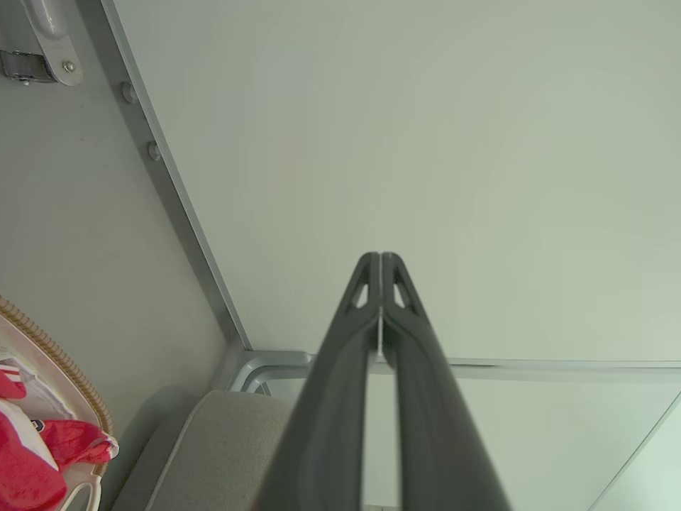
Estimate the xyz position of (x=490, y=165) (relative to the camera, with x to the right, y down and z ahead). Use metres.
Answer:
(0.252, -0.152, 0.550)

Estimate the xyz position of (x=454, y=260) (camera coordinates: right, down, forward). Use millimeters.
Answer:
(234, 8, 685)

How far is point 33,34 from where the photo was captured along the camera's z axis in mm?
437

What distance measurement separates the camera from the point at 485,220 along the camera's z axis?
0.616 metres

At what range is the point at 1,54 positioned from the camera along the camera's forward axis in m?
0.405

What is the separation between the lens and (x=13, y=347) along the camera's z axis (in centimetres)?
36.3

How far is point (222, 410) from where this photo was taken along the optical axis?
0.666m

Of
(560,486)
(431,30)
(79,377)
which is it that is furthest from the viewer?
(560,486)

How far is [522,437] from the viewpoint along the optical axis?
1.048 meters

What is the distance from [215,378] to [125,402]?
298 mm

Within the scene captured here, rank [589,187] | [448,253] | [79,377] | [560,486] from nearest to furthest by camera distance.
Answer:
1. [79,377]
2. [589,187]
3. [448,253]
4. [560,486]

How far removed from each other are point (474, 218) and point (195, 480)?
2.112ft

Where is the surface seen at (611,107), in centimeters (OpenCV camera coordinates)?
(39.7, -21.8, 45.5)

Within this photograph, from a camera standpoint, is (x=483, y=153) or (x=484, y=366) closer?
(x=483, y=153)

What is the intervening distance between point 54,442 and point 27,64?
1.470 feet

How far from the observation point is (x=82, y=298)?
0.572 m

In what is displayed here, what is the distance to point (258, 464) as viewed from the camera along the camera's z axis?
57.8 cm

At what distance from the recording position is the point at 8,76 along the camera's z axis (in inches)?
17.77

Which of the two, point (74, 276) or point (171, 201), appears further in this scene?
point (171, 201)

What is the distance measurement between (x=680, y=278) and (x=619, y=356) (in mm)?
256

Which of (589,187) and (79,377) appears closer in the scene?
(79,377)

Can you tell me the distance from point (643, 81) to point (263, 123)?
1.885ft

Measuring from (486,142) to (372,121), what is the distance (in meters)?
0.188
